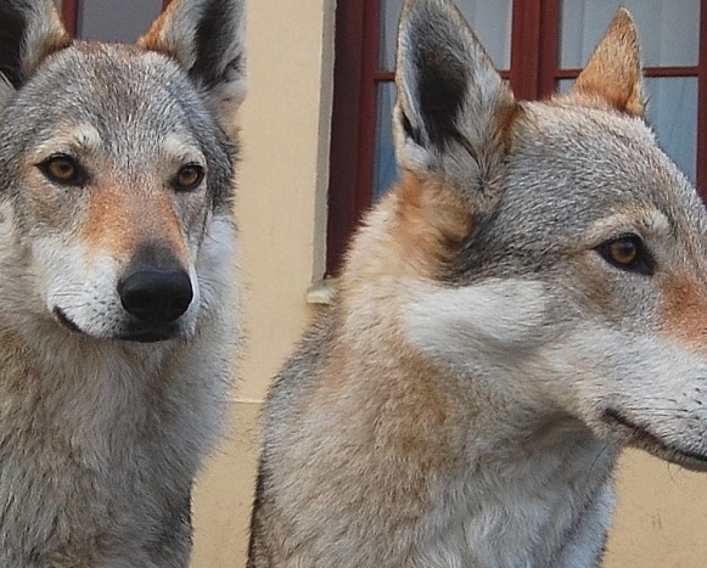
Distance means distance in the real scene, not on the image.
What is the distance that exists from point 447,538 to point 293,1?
5.21m

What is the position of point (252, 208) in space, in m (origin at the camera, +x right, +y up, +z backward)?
(-0.55, 0.41, -8.00)

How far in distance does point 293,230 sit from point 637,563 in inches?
97.6

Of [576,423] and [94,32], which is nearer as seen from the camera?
[576,423]

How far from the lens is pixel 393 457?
330 cm

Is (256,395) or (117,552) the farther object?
(256,395)

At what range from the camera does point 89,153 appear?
3.65 meters

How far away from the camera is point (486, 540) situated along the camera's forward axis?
326 centimetres

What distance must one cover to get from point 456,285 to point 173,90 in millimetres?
1153

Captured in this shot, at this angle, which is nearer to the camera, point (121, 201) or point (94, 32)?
point (121, 201)

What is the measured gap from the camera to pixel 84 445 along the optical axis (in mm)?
3680

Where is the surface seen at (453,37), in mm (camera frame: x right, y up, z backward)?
(221, 548, -3287)

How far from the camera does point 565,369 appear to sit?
10.2 ft

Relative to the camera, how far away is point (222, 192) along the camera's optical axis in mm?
3996

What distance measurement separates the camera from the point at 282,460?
140 inches

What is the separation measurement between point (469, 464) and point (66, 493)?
1.06 metres

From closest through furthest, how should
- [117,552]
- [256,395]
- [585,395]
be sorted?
[585,395] < [117,552] < [256,395]

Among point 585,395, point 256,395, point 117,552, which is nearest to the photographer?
point 585,395

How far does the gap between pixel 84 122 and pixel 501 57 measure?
4667mm

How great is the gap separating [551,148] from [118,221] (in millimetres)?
1020

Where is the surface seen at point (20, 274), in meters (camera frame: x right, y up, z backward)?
(-0.82, 0.02, -3.64)

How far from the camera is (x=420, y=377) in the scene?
10.7ft

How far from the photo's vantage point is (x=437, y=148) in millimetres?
3349
